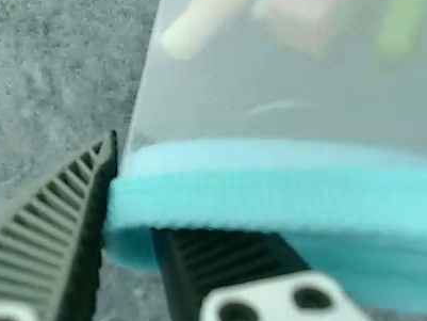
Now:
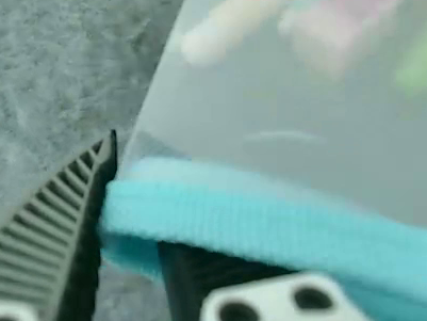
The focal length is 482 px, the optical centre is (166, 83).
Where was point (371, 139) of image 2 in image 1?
[409, 131]
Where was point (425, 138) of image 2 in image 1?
out of view
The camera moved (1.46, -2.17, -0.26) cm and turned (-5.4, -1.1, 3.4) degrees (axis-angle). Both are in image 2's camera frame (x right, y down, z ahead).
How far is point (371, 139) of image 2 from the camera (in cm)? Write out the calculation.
Match in image 1: (409, 131)
Lens distortion: small
Without the rotation = (409, 131) rotated by (5.4, 1.1, -3.4) degrees = (421, 71)
Disparity in y = 71 − 139 = -68 px
Pixels from centre = 71 − 83 = -12 px
Depth = (focal length × move down − pixels from centre × move ahead) ÷ disparity = (482 × (-2.17) − (-12) × (-0.26)) ÷ (-68) = (-1045.94 − 3.12) ÷ (-68) = -1049.06 ÷ (-68) = 15.4 cm
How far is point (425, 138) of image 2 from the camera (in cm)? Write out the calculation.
Match in image 1: out of view, so can't triangulate
Estimated depth ≈ 15.3 cm
